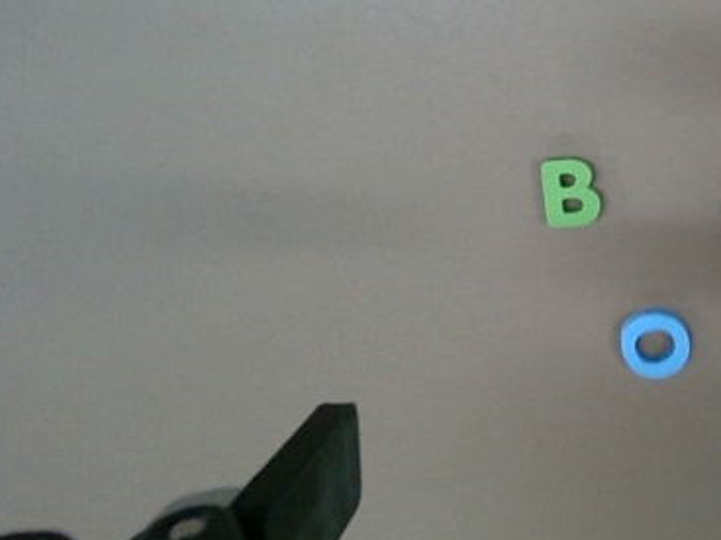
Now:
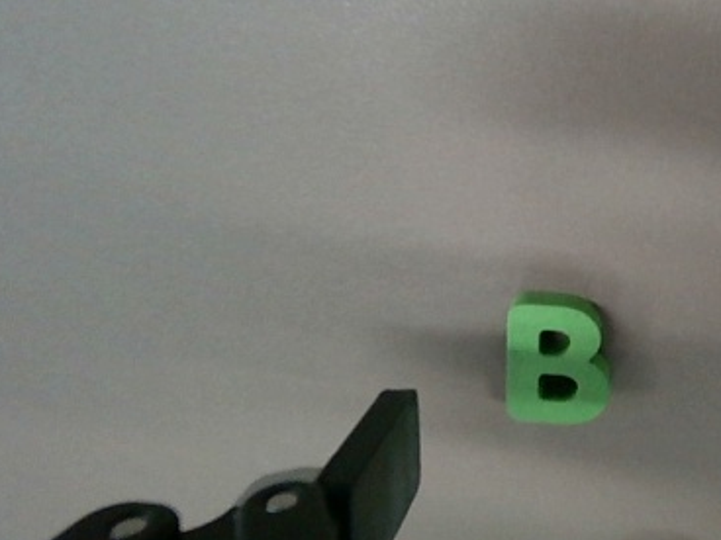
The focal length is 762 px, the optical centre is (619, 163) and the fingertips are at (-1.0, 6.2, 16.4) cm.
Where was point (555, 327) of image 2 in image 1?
[567, 171]
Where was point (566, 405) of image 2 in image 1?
[579, 215]
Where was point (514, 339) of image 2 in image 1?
[545, 179]
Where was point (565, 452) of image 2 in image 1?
[581, 244]
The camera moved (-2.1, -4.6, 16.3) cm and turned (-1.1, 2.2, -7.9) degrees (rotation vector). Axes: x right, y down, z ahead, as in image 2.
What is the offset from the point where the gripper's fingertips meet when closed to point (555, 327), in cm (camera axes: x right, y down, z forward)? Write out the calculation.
Same point in image 1: (567, 171)
Lens distortion: small
Without the rotation = (567, 171) rotated by (1.1, -2.2, 7.9) degrees = (538, 147)
Shift in y = 147 - 327 = -180 px
Pixels from centre = 147 - 163 = -16 px
Depth = (focal length * move down - pixels from centre * move ahead) / shift = (762 * (-4.6) - (-16) * 16.3) / (-180) = (-3505.2 - (-260.8)) / (-180) = -3244.4 / (-180) = 18.0 cm
Right of the camera = (x - centre x) * depth / focal length = (555 - 619) * 18.0 / 762 = -1.5 cm
Down from the camera = (y - centre y) * depth / focal length = (327 - 163) * 18.0 / 762 = 3.9 cm
From the fingertips = (right, down, depth) - fingertips = (-1.5, 3.9, 18.0) - (-1.0, 6.2, 16.4) = (-0.5, -2.3, 1.6) cm
Between the fingers? no
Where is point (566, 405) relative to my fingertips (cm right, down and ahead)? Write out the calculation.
Same point in image 1: (579, 215)
Lens distortion: small
Without the rotation = (579, 215) rotated by (1.1, -2.2, 7.9) degrees = (544, 192)
Shift in y = 192 - 405 = -213 px
Pixels from centre = 192 - 163 = 29 px
Depth = (focal length * move down - pixels from centre * move ahead) / shift = (762 * (-4.6) - 29 * 16.3) / (-213) = (-3505.2 - 472.7) / (-213) = -3977.9 / (-213) = 18.7 cm
Right of the camera = (x - centre x) * depth / focal length = (566 - 619) * 18.7 / 762 = -1.3 cm
Down from the camera = (y - centre y) * depth / focal length = (405 - 163) * 18.7 / 762 = 5.9 cm
From the fingertips = (right, down, depth) - fingertips = (-1.3, 5.9, 18.7) - (-1.0, 6.2, 16.4) = (-0.3, -0.3, 2.3) cm
Between the fingers? no
